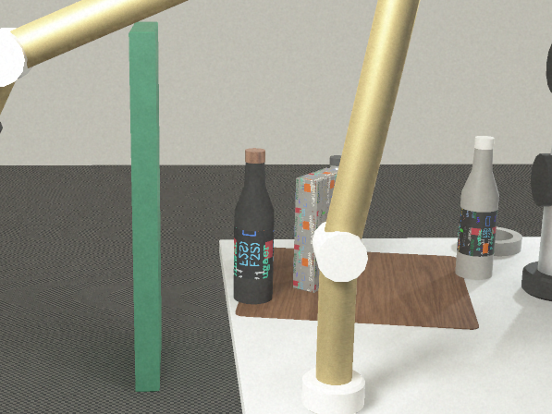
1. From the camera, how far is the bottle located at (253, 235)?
Around 1.37 meters.
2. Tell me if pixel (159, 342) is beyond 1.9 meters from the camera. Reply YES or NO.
YES.
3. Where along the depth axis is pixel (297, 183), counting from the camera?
Around 1.42 meters.
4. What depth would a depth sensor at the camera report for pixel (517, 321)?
Around 1.37 meters.
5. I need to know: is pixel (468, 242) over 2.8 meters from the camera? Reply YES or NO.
NO.
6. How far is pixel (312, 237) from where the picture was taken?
Around 1.43 meters.
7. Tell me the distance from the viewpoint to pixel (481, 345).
Around 1.28 meters.
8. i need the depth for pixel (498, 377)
Around 1.18 meters.
